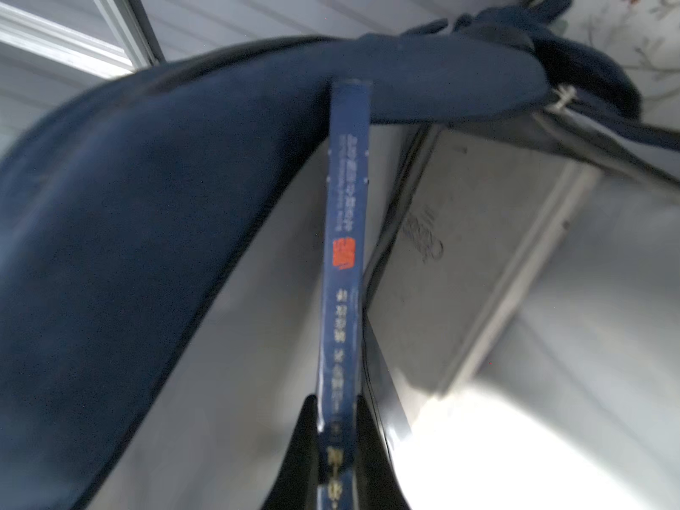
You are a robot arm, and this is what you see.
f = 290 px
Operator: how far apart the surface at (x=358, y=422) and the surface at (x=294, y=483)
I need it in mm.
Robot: Approximately 23 millimeters.
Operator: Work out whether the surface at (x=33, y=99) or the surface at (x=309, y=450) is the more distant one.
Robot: The surface at (x=33, y=99).
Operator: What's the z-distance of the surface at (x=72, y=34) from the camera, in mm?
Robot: Approximately 500 millimeters.
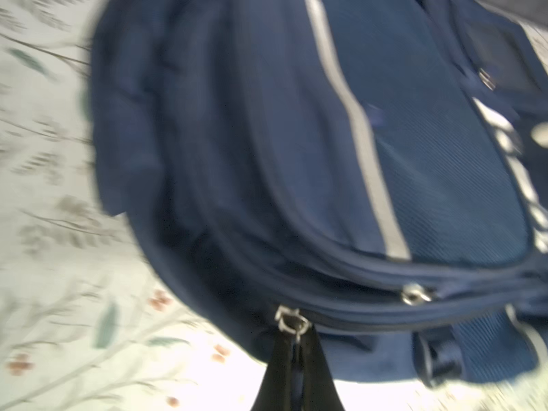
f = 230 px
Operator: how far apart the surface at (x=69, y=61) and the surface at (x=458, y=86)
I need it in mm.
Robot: Approximately 310 millimeters.
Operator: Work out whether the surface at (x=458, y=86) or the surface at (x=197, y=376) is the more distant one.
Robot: The surface at (x=197, y=376).
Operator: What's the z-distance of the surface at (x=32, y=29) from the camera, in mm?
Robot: Approximately 212 millimeters.
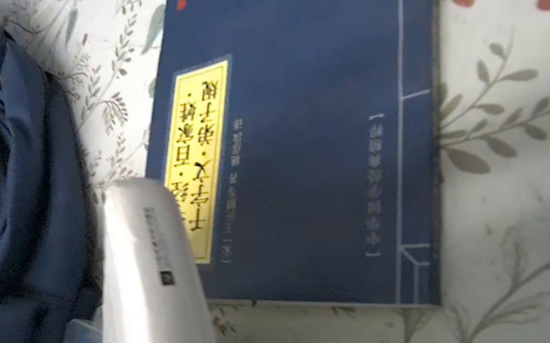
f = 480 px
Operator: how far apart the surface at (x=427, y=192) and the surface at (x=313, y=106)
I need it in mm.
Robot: Approximately 58 millimeters.
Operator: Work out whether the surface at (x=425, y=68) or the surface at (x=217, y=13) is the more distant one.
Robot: The surface at (x=217, y=13).
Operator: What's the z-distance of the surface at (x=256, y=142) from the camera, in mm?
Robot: Approximately 216 millimeters.
